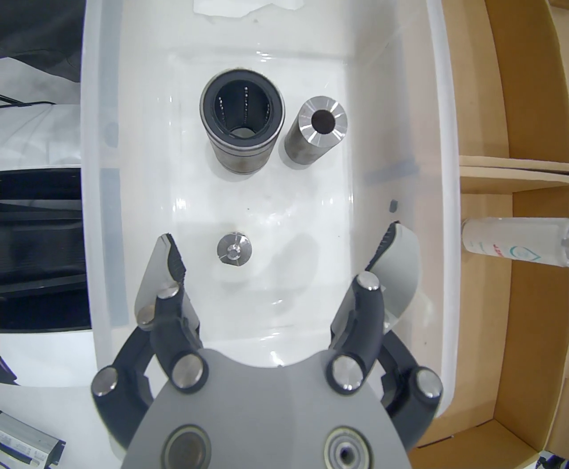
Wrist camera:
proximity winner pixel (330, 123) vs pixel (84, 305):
Pixel (330, 123).
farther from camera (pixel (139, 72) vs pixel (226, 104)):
Pixel (139, 72).
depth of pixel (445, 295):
12.1 centimeters.
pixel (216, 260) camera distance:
19.5 centimeters.
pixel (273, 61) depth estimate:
19.6 centimeters.
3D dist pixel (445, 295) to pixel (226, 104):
18.6 centimeters.
